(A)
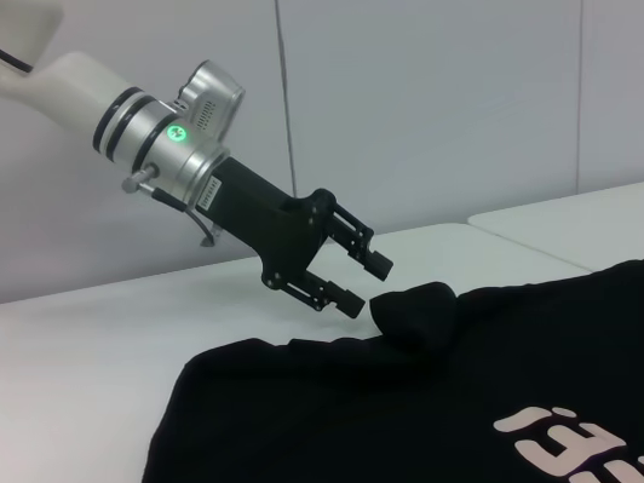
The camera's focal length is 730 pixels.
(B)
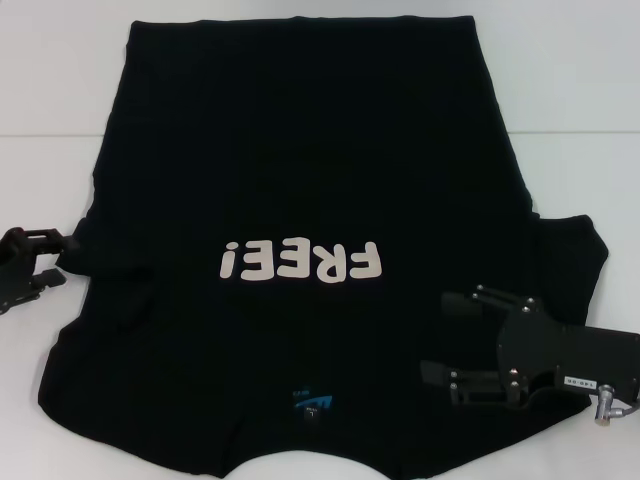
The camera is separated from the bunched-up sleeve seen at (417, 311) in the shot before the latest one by 54.4 cm.
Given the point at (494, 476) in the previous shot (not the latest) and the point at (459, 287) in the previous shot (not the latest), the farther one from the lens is the point at (459, 287) in the previous shot (not the latest).
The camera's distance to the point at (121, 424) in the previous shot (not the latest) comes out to 47.6 cm.
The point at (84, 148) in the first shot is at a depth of 73.5 cm.
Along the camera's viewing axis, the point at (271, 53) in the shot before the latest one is 77.3 cm out.
